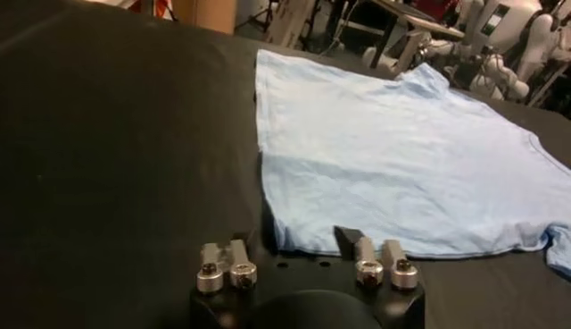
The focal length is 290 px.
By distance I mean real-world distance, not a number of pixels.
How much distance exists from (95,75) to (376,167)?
0.37 metres

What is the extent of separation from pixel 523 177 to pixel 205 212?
1.541 feet

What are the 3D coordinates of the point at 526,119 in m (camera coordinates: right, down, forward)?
(0.574, -0.111, 0.693)

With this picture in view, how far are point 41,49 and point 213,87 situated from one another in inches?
8.88

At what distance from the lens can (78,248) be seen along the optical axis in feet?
0.66

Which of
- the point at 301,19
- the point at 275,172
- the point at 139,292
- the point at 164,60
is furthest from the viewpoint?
the point at 301,19

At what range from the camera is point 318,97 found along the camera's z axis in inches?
18.68

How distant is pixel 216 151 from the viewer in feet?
1.03

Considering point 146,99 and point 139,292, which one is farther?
point 146,99

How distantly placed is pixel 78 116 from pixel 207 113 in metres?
0.14

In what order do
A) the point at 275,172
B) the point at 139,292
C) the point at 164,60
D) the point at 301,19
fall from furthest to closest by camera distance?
the point at 301,19 → the point at 164,60 → the point at 275,172 → the point at 139,292

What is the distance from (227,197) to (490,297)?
0.25m

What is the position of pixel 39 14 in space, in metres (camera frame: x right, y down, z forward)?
(-0.390, -0.238, 0.459)

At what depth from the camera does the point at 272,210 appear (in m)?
0.27

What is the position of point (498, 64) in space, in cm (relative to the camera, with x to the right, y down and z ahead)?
(111.1, -52.9, 152.3)

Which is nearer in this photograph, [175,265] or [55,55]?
[175,265]

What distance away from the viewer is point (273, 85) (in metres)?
0.47

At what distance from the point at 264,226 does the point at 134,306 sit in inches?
4.38

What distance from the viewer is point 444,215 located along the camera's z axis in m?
0.32

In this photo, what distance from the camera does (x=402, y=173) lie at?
367mm

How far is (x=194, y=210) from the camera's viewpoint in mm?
250

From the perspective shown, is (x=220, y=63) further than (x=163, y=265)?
Yes

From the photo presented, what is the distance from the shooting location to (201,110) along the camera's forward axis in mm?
368
